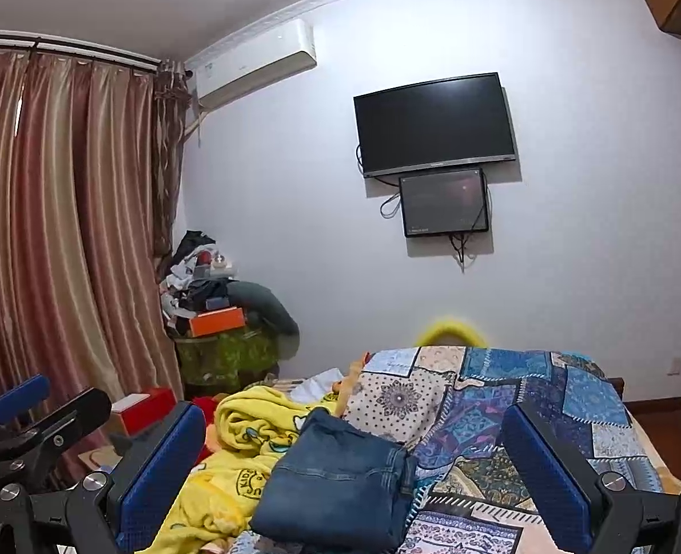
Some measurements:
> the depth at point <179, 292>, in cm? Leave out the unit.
195.7
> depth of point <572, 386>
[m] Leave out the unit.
0.725
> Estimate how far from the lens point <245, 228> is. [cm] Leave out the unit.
208.4
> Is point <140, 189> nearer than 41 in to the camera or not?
No
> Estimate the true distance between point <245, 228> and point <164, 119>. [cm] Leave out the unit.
96.8
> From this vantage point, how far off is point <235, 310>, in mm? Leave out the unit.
1695
